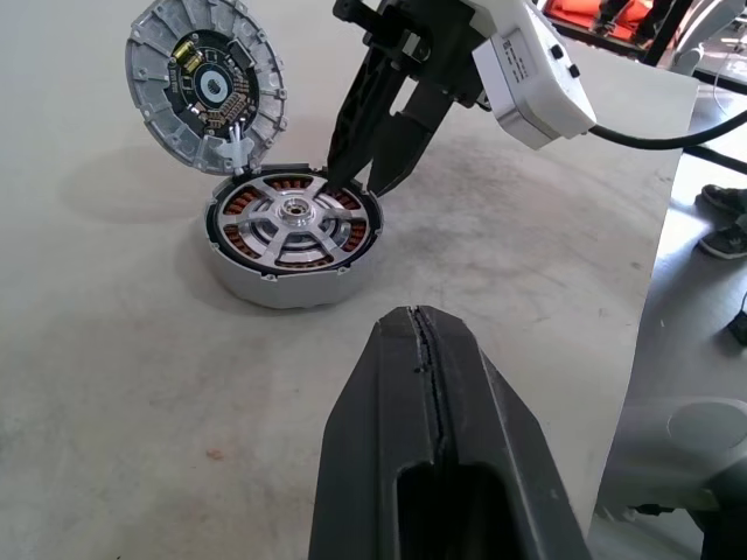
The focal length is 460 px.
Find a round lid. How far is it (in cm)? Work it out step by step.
Position in the image: (206, 82)
Edges: (130, 87), (284, 87)
Span in pixels = 284 − 130 = 154 px
Physical span ≈ 7.6 cm
Distance = focal length × physical span / span in pixels = 460 × 7.6 / 154 = 22.7 cm
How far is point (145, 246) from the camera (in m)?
0.242
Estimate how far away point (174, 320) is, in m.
0.214
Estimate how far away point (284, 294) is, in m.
0.216
